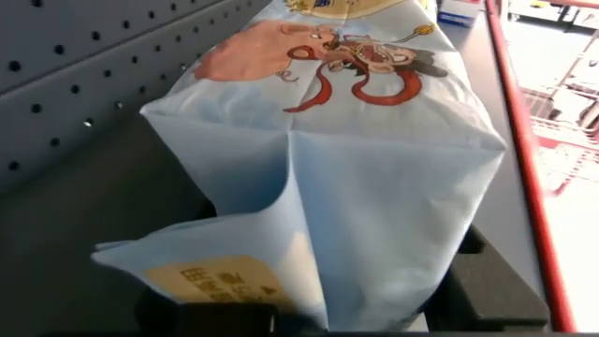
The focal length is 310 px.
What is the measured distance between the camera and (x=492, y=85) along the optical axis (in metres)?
0.330

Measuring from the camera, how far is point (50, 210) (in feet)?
0.577

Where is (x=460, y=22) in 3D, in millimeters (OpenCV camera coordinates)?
(255, -238, 478)

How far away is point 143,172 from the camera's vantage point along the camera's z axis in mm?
205

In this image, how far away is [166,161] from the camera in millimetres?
215

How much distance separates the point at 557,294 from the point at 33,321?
25.4 centimetres

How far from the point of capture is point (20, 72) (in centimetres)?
16.1

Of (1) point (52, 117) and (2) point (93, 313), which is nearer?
(2) point (93, 313)

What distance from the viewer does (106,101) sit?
0.211 metres

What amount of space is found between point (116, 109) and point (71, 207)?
0.256ft

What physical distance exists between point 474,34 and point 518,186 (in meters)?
0.347

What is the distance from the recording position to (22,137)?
170 millimetres

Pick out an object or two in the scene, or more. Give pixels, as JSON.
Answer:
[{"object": "pack", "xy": [356, 160]}]

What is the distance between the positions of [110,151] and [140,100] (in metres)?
0.050

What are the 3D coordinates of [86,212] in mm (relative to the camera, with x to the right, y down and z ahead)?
(-125, 22, 179)

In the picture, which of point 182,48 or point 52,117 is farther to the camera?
point 182,48

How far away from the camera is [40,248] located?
162 mm
